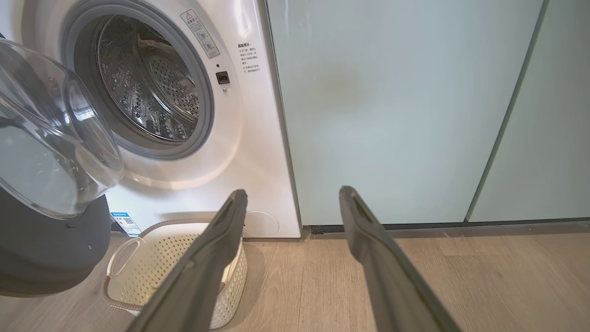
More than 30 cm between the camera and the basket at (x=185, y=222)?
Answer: Yes.
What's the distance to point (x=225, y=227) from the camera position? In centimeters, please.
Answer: About 9.0 cm.
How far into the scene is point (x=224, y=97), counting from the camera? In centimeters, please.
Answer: About 46.0 cm.
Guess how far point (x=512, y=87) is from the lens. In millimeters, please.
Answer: About 381 mm.
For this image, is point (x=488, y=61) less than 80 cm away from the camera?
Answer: Yes.
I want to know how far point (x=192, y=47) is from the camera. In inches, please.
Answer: About 16.3 in.
